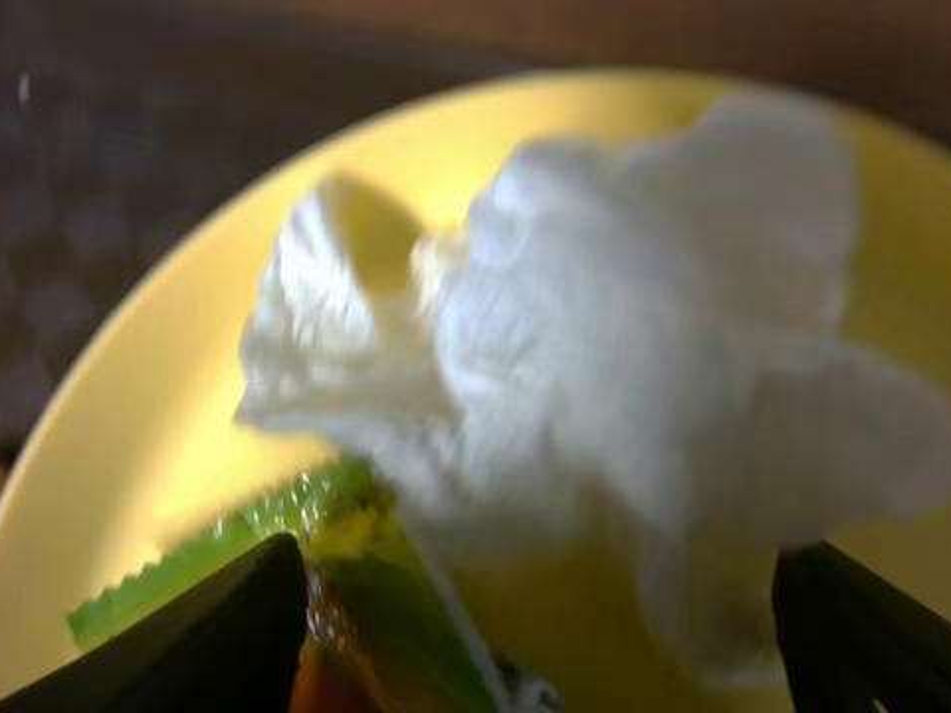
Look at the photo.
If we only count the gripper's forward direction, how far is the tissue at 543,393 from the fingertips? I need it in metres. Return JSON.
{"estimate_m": 0.013}

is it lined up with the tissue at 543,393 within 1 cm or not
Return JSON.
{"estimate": false}

